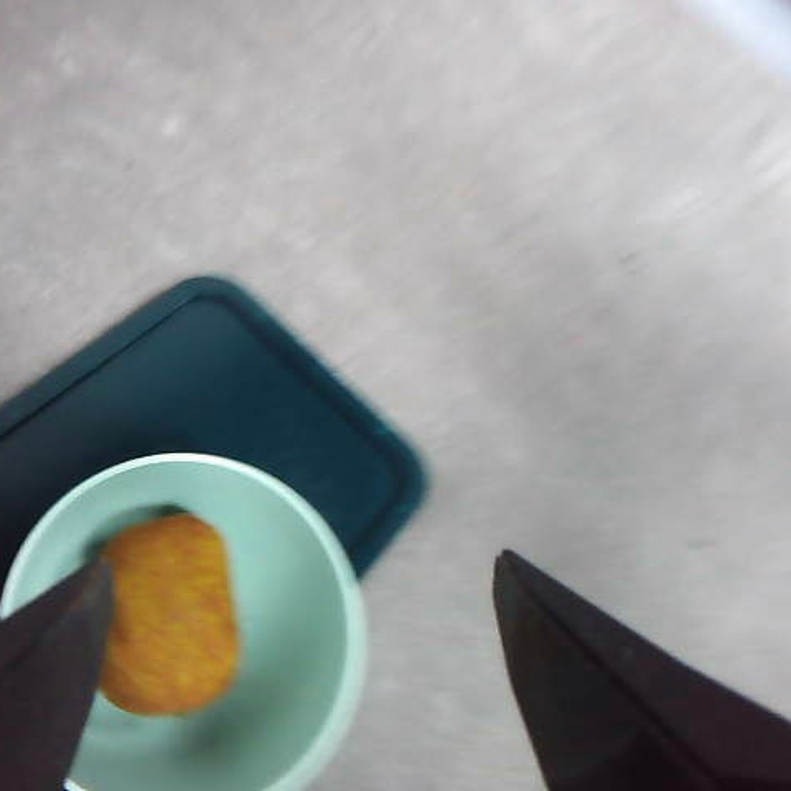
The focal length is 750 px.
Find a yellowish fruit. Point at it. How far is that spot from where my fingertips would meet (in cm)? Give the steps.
Where the fingertips would meet: pixel (311, 576), depth ~ 12.3 cm
Yellowish fruit: pixel (165, 615), depth ~ 26.7 cm
Forward = object depth - fingertip depth = 26.7 - 12.3 = 14.4 cm
Right of the fingertips ~ -5.1 cm
Down from the fingertips ~ 4.8 cm
Straight-line distance = sqrt(forward**2 + right**2 + down**2) = sqrt(14.4**2 + (-5.1)**2 + 4.8**2) = 16.0 cm
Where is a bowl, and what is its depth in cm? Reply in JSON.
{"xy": [310, 577], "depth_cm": 29.5}
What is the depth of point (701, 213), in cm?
55.1
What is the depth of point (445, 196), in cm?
47.8
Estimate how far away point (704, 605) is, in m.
0.393
